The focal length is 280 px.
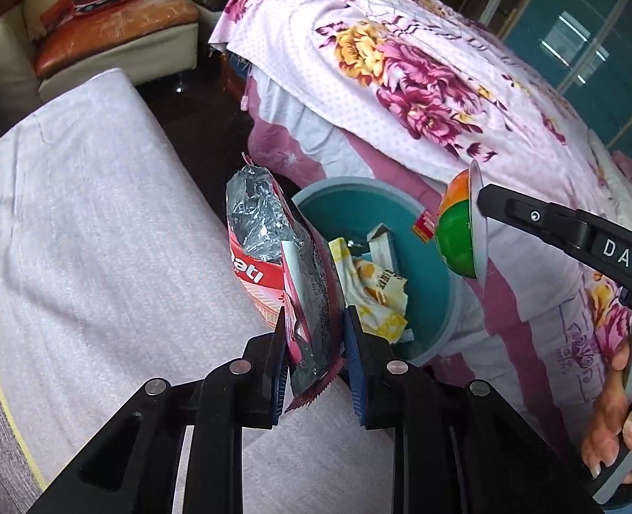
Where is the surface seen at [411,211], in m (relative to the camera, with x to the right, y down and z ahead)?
(0.126, -0.060, 0.347)

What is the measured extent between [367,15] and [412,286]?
1.650 ft

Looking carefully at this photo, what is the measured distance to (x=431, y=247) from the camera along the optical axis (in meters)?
0.348

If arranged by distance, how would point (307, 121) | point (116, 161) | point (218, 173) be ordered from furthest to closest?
point (218, 173)
point (307, 121)
point (116, 161)

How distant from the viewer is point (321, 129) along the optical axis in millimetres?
464

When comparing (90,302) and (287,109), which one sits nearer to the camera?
(90,302)

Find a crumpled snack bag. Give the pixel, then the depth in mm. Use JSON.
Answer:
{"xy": [279, 260], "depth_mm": 101}

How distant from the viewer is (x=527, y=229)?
0.361ft

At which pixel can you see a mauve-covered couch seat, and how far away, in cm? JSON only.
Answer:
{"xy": [89, 225], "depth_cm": 17.0}

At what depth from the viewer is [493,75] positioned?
318 millimetres

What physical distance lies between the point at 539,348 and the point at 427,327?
20.1 cm

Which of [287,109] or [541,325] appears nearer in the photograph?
[541,325]

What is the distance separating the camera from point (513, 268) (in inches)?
11.76

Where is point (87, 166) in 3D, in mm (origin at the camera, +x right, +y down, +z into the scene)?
(-222, -85, 189)

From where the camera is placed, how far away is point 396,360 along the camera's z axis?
0.270ft

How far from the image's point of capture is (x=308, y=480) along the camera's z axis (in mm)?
139

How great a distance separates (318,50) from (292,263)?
1.321 feet

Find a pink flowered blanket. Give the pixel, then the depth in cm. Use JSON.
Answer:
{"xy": [414, 79], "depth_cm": 29.0}

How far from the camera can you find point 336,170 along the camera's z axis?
0.494m

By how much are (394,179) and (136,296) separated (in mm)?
351

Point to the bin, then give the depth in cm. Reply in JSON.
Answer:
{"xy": [431, 287], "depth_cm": 35.0}
